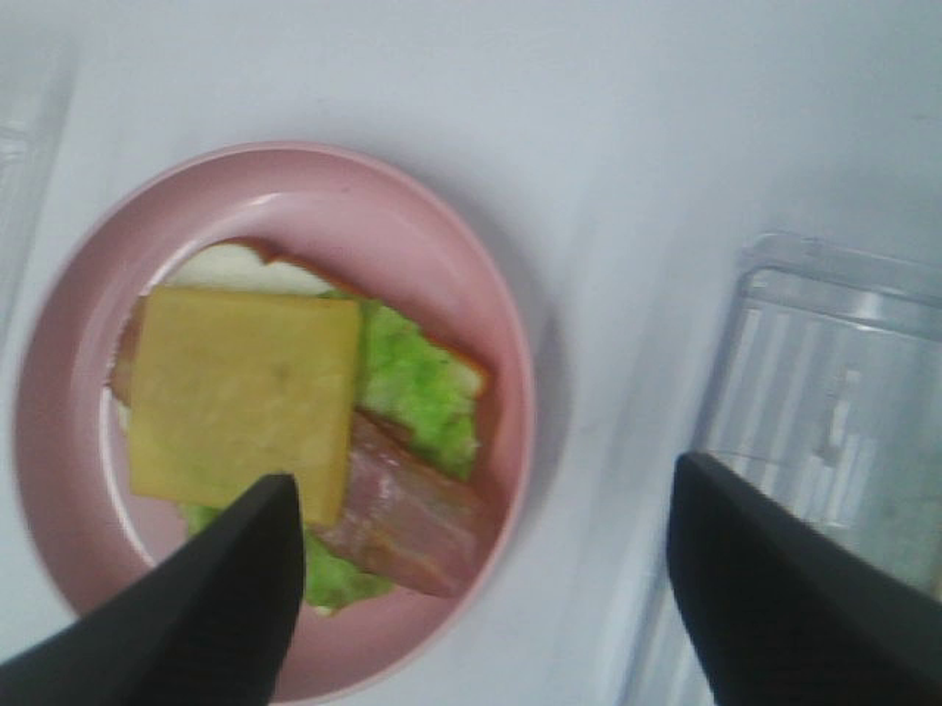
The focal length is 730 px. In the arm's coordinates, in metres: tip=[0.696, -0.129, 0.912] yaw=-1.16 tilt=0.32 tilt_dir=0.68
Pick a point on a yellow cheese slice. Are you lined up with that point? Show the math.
Yellow cheese slice: at (243, 381)
Where the gripper would land: (498, 383)
Offset right in the picture ≈ -0.093 m
Offset up in the picture ≈ 0.002 m
Picture right, in the arm's axes = (cos(yaw), sin(yaw)) = (cos(-1.16), sin(-1.16)) = (0.399, -0.917)
Picture up, in the arm's axes = (-sin(yaw), cos(yaw)) = (0.917, 0.399)
Move = offset right · picture right + offset up · picture up = -0.093 · (0.399, -0.917) + 0.002 · (0.917, 0.399) = (-0.035, 0.086) m
Goal = tip + move = (0.696, -0.129) + (-0.035, 0.086) = (0.661, -0.043) m
Length of the move = √((-0.035)² + 0.086²) = 0.093 m
Lined up (within 0.02 m)? 0.093 ≥ 0.02, so no
